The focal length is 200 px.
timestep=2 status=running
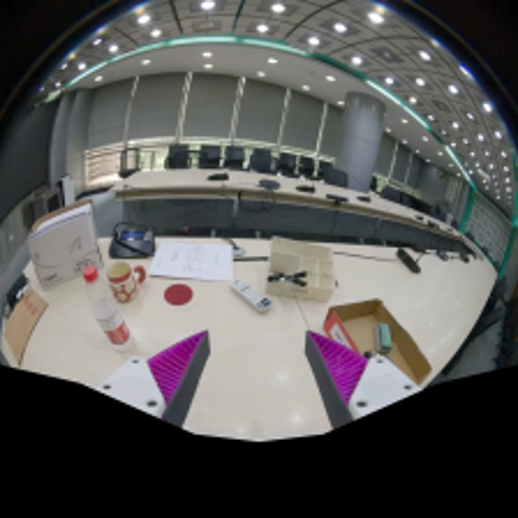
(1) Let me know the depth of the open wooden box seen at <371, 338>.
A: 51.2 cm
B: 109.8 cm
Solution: A
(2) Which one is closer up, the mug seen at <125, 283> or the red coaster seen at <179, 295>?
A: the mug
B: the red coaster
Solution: A
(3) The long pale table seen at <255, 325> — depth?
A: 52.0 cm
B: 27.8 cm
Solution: A
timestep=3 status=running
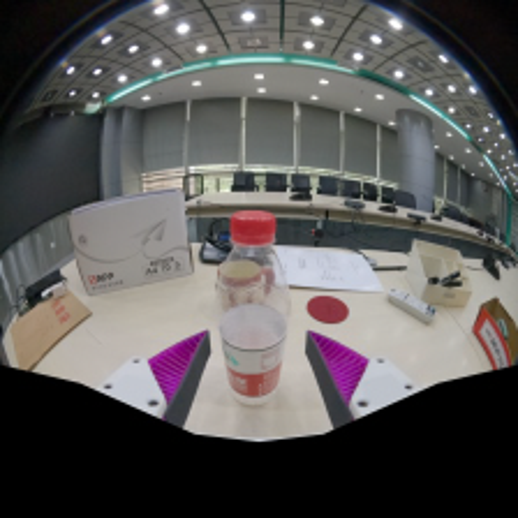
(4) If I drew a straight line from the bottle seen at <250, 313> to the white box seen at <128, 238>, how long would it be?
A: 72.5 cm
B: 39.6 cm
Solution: B
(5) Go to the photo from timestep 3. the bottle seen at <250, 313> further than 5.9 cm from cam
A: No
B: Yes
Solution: B
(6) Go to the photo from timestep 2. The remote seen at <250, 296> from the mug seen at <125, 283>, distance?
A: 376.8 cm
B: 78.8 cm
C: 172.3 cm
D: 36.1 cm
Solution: D
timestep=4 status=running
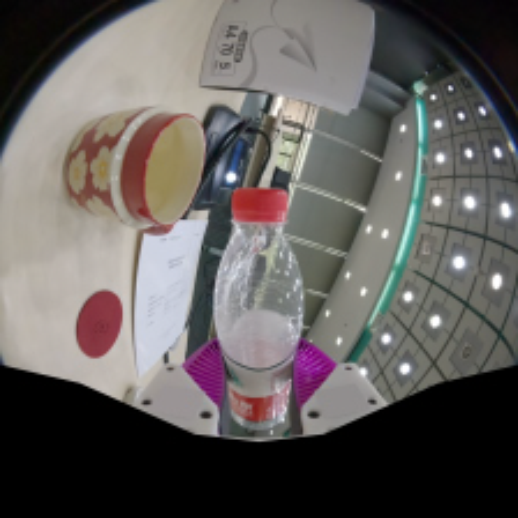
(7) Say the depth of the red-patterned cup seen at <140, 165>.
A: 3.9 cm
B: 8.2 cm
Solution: B
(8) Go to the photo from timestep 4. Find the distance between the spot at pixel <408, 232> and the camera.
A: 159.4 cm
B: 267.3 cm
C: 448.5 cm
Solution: B
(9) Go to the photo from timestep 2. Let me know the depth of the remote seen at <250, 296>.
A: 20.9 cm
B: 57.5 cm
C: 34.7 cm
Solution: B
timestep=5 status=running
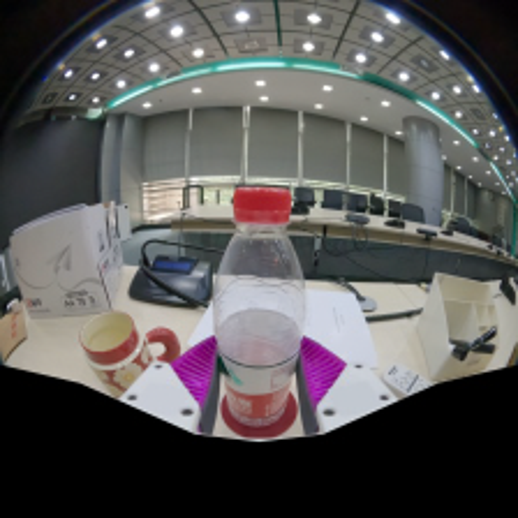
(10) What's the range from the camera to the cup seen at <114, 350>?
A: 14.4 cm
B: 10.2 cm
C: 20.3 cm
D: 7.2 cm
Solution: A
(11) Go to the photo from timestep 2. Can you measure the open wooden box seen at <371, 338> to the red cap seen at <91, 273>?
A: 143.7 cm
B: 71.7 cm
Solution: B
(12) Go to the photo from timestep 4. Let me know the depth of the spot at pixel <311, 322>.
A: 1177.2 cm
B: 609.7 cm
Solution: B
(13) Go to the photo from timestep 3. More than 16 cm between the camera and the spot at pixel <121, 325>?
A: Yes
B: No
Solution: A
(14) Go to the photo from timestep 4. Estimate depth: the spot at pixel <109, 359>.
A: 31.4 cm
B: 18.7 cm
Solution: B
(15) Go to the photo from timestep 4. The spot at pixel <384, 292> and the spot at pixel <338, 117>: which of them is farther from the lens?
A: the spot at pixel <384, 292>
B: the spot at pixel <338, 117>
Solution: B
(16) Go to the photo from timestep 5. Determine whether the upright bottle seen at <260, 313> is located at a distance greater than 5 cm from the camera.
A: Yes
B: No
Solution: A
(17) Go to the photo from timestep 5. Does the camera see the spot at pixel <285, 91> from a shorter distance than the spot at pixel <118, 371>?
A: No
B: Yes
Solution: A
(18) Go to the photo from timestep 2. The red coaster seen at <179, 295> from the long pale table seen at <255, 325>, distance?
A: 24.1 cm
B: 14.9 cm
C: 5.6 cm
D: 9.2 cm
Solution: A
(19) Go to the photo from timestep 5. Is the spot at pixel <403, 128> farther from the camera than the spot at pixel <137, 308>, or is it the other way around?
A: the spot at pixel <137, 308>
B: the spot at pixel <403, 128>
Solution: B
